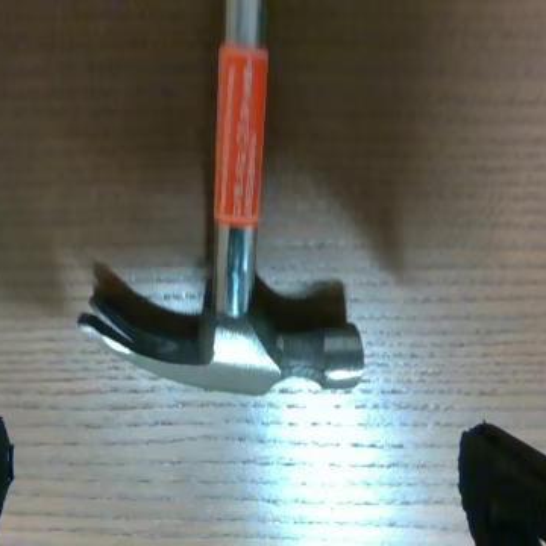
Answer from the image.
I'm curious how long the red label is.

3.5 cm.

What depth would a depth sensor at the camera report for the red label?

9.7 cm.

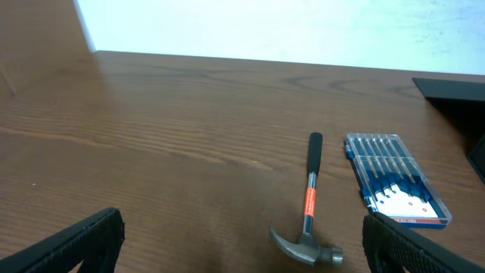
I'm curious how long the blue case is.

13.3 cm.

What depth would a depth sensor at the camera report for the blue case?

26.6 cm.

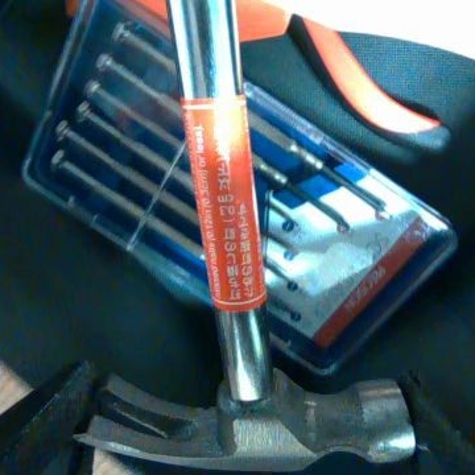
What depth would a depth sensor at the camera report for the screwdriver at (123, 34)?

12.5 cm.

